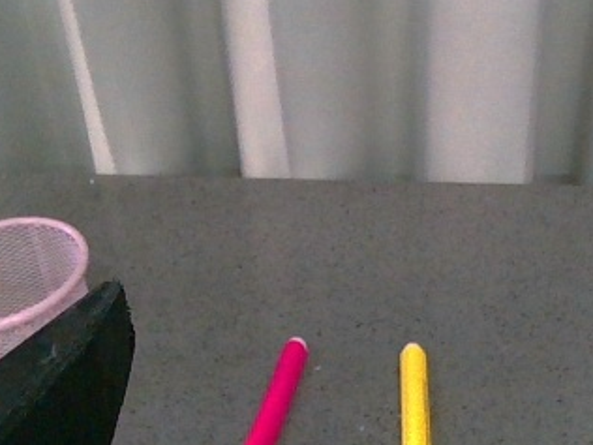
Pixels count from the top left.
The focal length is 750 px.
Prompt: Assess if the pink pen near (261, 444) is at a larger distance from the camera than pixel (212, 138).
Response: nope

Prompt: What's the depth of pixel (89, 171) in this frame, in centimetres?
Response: 71.9 cm

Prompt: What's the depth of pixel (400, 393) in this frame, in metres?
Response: 0.452 m

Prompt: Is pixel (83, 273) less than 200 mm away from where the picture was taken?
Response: nope

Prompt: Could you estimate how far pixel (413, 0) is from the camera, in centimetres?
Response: 58.2 cm

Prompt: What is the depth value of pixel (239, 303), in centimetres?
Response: 53.0 cm

